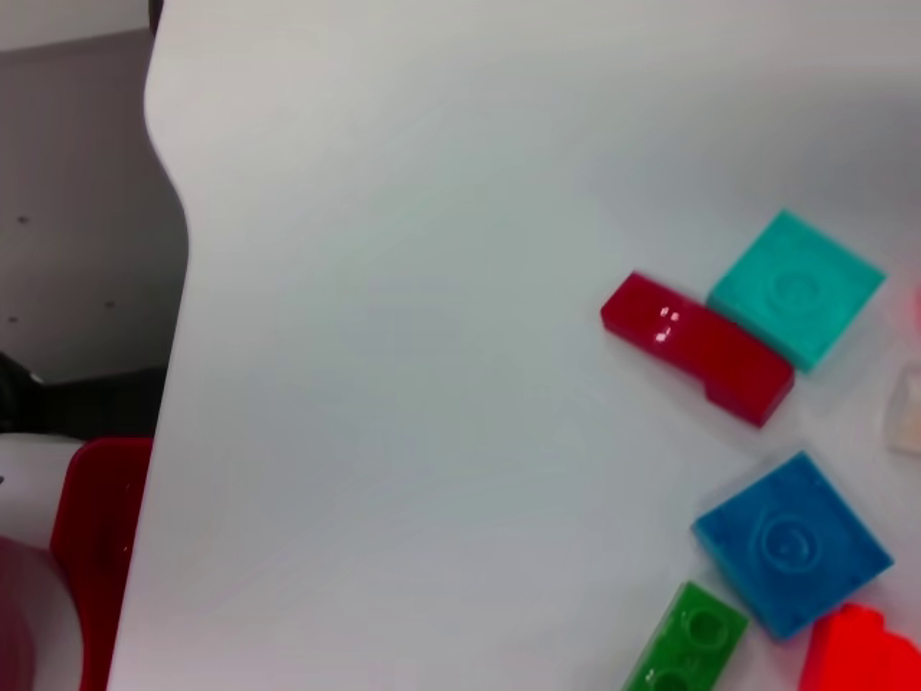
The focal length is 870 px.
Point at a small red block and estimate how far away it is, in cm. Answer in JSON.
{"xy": [746, 377], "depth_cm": 21.5}
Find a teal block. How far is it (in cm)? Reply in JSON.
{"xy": [795, 291], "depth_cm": 22.3}
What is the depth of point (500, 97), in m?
0.26
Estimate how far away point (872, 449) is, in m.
0.22
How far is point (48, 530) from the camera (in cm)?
69.9
